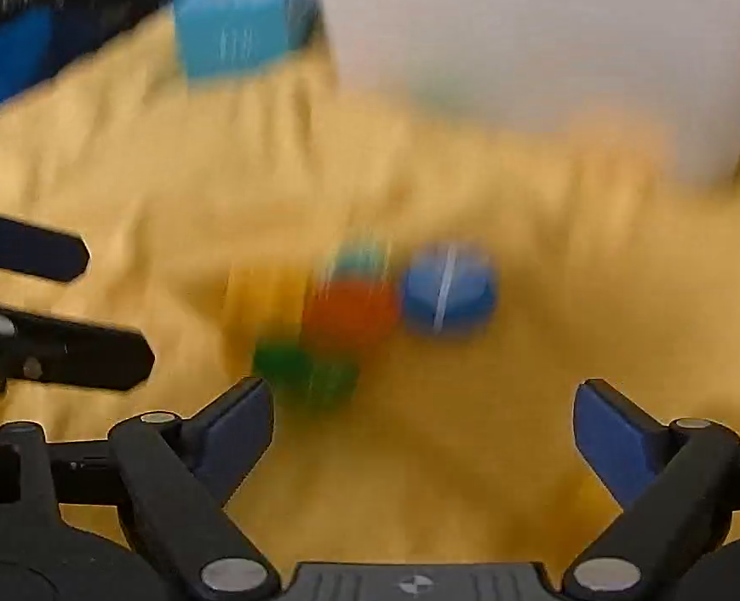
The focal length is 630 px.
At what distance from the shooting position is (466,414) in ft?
0.69

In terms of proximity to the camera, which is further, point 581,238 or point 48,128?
point 48,128

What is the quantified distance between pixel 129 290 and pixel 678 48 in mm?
263

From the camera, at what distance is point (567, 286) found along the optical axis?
0.24 m

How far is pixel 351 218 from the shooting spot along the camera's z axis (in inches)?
11.24

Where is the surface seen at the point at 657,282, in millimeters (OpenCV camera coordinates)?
(116, -6, 238)

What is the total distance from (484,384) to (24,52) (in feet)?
2.31

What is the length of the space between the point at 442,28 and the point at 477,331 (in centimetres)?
16.3

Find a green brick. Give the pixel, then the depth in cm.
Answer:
(304, 366), 20.1 cm

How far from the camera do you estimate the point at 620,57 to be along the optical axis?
0.819ft

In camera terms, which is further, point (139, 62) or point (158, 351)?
point (139, 62)

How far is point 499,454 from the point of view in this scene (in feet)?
0.64

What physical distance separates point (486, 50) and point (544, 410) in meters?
0.18

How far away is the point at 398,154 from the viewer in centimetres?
31.7

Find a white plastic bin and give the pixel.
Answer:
[543,8]

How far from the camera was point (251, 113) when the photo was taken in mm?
367

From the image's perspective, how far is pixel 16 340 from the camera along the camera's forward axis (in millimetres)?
139

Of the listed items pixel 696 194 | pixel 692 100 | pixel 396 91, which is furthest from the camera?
pixel 396 91

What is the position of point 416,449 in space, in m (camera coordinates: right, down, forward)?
(0.015, 0.048, 0.202)
